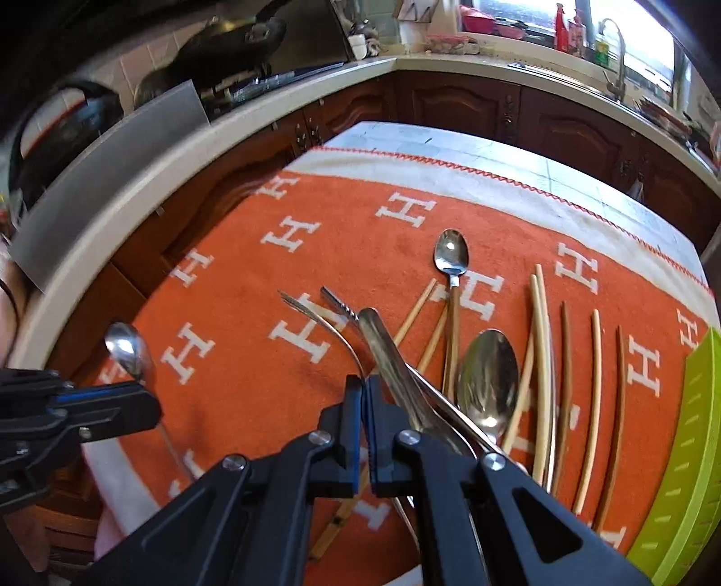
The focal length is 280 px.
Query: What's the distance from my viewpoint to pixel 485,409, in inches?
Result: The camera is 5.2 in from pixel 485,409.
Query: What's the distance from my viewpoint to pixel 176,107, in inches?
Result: The camera is 9.6 in from pixel 176,107.
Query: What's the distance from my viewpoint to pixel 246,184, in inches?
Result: The camera is 15.4 in from pixel 246,184.
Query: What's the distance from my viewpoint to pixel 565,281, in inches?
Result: The camera is 7.2 in from pixel 565,281.
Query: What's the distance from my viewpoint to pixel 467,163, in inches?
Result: The camera is 11.7 in from pixel 467,163.
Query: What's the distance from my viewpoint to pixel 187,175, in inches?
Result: The camera is 10.8 in from pixel 187,175.
